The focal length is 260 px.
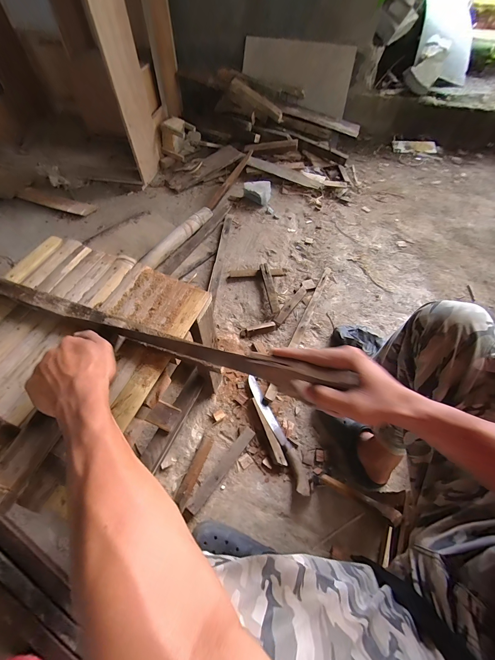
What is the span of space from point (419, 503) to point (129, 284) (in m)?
0.627

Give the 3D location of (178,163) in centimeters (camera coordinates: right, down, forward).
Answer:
(-37.8, -91.0, 143.1)

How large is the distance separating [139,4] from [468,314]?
166.2 centimetres

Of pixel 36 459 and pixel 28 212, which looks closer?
pixel 36 459

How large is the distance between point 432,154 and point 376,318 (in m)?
1.502

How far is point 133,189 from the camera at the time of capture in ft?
4.405

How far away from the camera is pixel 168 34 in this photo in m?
1.313

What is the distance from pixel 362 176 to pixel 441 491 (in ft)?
5.459

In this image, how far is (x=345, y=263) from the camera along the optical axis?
115.0 centimetres

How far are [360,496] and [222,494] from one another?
13.19 inches

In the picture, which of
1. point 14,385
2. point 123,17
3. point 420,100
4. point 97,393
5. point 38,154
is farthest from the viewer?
point 420,100

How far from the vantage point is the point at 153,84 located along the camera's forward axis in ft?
4.203

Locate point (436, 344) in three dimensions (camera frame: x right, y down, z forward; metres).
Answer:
(0.295, 0.022, 0.409)

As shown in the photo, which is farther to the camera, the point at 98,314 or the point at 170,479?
the point at 170,479

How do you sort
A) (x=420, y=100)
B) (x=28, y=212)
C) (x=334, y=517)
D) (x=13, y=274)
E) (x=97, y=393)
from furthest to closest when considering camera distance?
(x=420, y=100)
(x=28, y=212)
(x=334, y=517)
(x=13, y=274)
(x=97, y=393)

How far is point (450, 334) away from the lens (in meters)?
0.401

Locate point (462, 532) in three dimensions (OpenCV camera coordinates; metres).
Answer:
(0.299, 0.281, 0.364)

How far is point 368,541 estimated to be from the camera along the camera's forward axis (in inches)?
24.48

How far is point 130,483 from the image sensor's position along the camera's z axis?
208 millimetres

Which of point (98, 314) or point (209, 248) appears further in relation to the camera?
point (209, 248)

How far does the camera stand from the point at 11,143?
4.845 ft

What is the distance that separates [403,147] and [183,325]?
2.136 metres

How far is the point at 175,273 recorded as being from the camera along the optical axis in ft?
3.381
